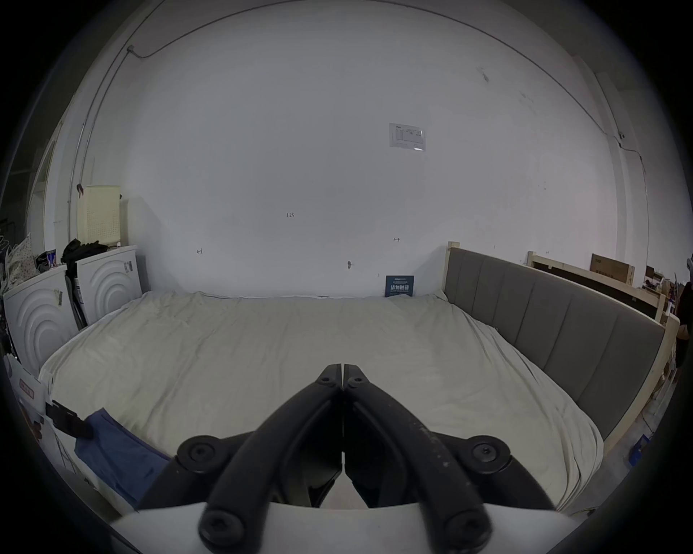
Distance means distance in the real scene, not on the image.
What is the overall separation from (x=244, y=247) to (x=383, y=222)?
2.716 feet

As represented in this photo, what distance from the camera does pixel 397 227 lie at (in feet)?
3.73

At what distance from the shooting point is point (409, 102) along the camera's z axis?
935mm

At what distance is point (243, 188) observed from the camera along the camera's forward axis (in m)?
1.04

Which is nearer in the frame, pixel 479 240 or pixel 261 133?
pixel 261 133

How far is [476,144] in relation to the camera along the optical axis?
100.1 centimetres

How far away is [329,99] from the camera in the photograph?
3.019 feet

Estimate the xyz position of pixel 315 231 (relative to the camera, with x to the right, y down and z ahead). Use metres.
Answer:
(-0.176, -0.262, 1.125)

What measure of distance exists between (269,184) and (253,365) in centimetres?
95.8

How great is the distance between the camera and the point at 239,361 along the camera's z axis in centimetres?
53.2

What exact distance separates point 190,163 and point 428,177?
1.54 meters

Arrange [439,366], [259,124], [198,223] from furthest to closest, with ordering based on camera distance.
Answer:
1. [198,223]
2. [259,124]
3. [439,366]

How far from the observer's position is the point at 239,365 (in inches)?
20.38

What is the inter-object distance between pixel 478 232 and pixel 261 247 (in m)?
1.38

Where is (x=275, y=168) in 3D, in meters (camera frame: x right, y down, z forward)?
(-0.404, -0.625, 1.023)

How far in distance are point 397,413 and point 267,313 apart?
921 millimetres

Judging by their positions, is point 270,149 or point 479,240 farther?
point 479,240

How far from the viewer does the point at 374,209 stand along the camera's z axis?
3.637 ft

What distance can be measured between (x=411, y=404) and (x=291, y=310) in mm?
693

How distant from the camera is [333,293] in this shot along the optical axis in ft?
3.98

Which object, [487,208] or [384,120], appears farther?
[487,208]

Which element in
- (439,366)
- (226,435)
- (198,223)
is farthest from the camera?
(198,223)

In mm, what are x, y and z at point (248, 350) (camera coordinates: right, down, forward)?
(-320, 238, 597)
